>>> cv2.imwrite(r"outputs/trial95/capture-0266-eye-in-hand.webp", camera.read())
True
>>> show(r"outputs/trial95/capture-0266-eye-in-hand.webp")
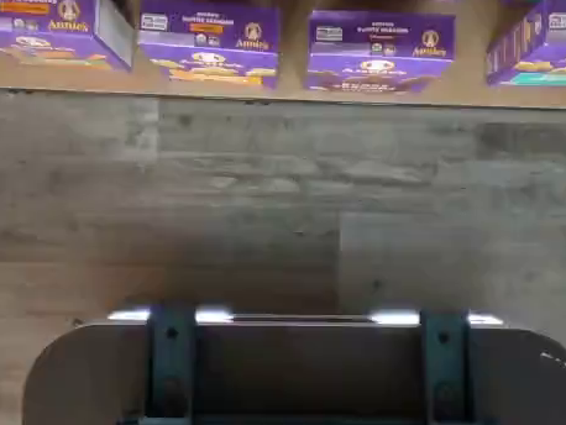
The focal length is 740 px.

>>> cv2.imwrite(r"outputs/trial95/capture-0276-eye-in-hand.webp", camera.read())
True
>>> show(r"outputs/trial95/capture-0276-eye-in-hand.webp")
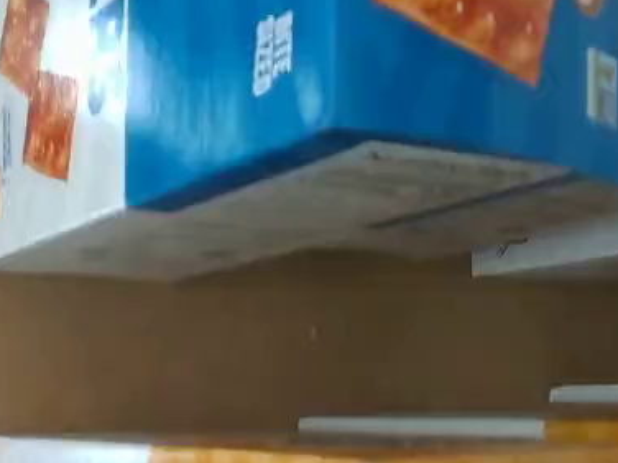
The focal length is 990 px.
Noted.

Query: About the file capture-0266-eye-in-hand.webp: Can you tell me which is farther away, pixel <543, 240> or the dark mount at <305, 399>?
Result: pixel <543, 240>
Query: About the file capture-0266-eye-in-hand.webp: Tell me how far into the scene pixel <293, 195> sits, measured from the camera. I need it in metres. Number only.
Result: 1.016
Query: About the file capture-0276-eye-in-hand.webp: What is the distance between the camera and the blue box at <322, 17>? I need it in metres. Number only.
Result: 0.159
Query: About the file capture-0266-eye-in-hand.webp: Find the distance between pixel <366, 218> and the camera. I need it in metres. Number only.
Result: 1.017
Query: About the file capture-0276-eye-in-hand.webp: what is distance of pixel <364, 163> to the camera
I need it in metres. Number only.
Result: 0.176
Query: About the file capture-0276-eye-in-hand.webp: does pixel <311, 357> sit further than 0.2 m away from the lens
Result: yes
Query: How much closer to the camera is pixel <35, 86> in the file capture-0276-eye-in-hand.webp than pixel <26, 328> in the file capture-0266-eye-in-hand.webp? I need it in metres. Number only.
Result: 0.742
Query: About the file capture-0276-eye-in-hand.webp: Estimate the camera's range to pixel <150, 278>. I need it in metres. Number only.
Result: 0.351
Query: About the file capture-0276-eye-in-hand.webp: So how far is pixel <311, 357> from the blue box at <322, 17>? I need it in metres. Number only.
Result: 0.250
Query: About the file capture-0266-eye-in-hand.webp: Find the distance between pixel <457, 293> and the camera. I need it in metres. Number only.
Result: 1.018
